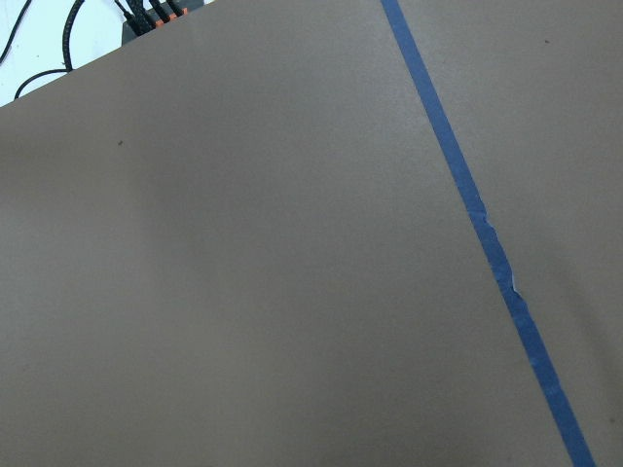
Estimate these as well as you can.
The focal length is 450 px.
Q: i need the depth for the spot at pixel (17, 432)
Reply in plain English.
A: I'd estimate 309 mm.
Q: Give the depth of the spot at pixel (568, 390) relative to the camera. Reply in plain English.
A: Around 236 mm.
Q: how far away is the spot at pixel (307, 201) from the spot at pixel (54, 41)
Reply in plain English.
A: The distance is about 416 mm.
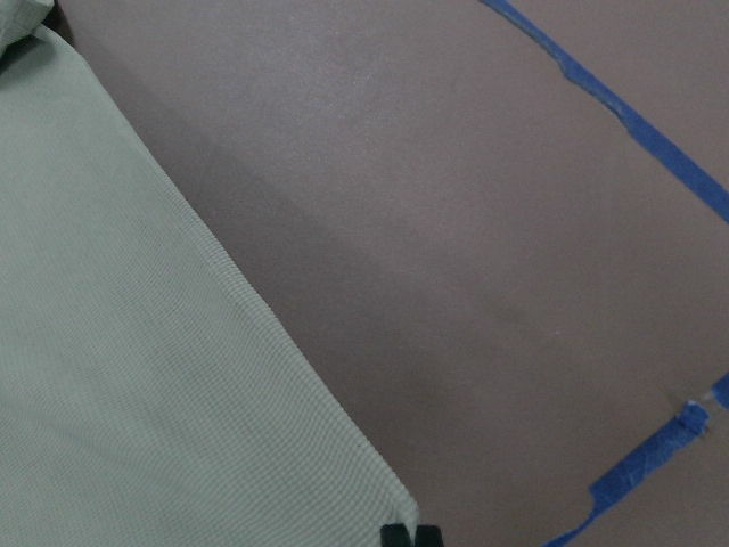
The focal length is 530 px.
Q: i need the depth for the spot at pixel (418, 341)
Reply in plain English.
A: I'd estimate 227 mm.
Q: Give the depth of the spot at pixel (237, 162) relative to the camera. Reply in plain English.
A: Around 266 mm.
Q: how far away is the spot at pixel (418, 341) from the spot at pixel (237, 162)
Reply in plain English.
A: The distance is about 128 mm.
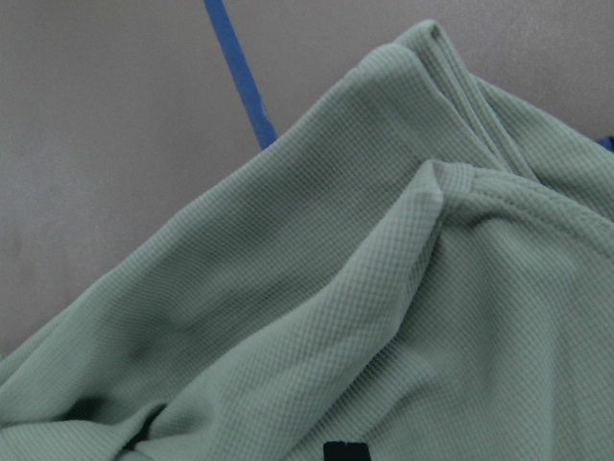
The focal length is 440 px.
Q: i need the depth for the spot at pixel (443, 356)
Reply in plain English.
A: I'd estimate 172 mm.
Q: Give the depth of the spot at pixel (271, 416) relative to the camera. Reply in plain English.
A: Around 156 mm.
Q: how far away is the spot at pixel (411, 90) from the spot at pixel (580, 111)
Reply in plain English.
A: The distance is about 65 mm.
